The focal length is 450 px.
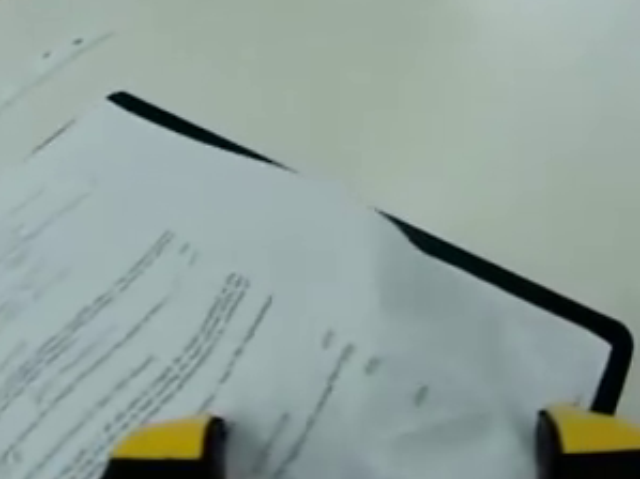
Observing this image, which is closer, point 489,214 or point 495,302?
point 495,302

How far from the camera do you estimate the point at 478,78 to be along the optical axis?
24.6 cm

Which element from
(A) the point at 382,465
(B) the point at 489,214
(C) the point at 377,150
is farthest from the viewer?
(C) the point at 377,150

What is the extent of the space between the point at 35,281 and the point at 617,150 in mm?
288

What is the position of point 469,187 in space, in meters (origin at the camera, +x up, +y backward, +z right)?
(0.023, -0.189, 0.065)

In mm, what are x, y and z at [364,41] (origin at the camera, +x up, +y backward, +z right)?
(134, -284, 28)

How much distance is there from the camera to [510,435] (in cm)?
11.2

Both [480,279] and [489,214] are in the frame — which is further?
[489,214]

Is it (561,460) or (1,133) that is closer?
(561,460)

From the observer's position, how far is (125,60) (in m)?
0.308

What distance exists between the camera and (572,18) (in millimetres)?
304

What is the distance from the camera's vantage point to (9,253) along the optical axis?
0.591 feet

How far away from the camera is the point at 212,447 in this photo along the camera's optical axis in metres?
0.095

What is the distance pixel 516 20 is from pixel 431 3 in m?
0.072

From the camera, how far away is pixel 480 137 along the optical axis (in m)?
0.210

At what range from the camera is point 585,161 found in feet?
0.636

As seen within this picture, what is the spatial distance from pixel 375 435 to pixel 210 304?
0.071 m

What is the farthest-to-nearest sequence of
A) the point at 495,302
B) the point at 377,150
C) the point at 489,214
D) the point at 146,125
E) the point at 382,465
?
the point at 146,125
the point at 377,150
the point at 489,214
the point at 495,302
the point at 382,465

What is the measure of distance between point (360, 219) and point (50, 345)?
13.1 centimetres

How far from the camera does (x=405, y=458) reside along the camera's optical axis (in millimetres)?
113

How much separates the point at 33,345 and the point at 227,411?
0.087 metres

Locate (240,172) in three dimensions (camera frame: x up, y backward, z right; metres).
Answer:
(0.029, -0.194, -0.035)

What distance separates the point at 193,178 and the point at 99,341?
8.4 cm
